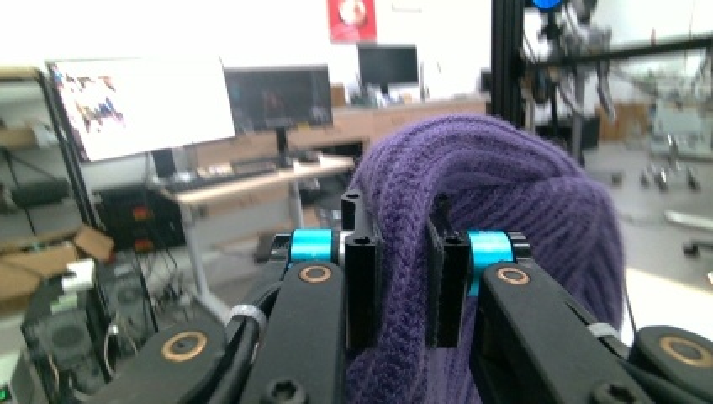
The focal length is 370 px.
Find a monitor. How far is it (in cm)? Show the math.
Position in the image: (142, 105)
Opposite edges: (134, 60), (149, 151)
Size in the image = √((149 - 134)² + (151 - 60)²) = 92 px
Real size ≈ 35.5 cm
Depth = focal length × real size / size in the image = 370 × 35.5 / 92 = 142.8 cm
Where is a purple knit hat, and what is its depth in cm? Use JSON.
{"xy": [518, 189], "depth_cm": 10.7}
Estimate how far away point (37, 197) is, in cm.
228.4
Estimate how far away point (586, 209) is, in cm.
10.4
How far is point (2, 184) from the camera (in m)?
2.406
